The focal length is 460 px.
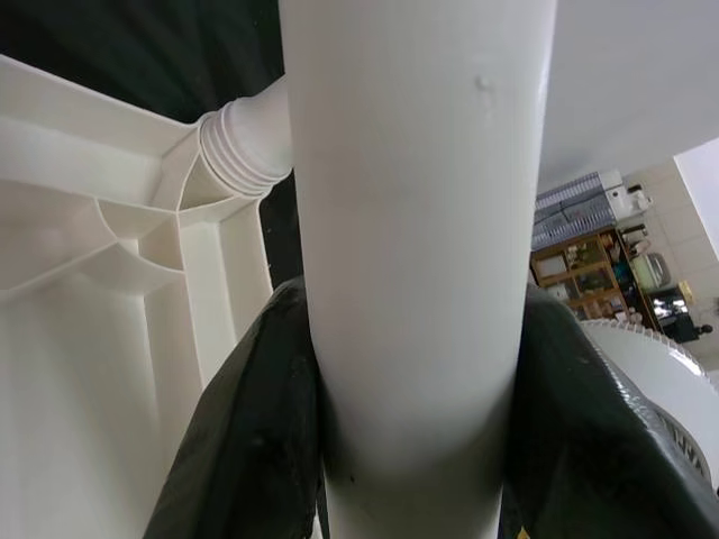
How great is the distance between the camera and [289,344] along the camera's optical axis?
0.064 m

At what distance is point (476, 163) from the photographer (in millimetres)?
54

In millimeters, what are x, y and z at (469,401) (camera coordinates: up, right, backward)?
(-18, 14, -61)

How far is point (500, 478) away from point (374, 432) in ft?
0.078

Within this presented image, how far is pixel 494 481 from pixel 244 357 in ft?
0.140

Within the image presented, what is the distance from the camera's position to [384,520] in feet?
0.229

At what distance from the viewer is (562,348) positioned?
0.062 metres

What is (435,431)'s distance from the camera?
2.42 inches

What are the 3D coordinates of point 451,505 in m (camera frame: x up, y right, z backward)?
(-0.036, 0.013, -0.068)

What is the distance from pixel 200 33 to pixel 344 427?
0.350 metres

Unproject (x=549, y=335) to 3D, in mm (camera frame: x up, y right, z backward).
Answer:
(-10, 27, -64)

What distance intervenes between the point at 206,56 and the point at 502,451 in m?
0.343

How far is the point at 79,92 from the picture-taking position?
22.4 cm

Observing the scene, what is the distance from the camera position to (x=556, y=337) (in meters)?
0.063

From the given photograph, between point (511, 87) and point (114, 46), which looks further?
point (114, 46)

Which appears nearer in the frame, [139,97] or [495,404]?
[495,404]

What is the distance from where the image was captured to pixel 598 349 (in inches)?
2.47

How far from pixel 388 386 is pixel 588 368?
0.026m

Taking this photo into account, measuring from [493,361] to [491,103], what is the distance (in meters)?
0.033

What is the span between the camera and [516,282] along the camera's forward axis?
0.197ft

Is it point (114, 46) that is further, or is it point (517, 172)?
point (114, 46)
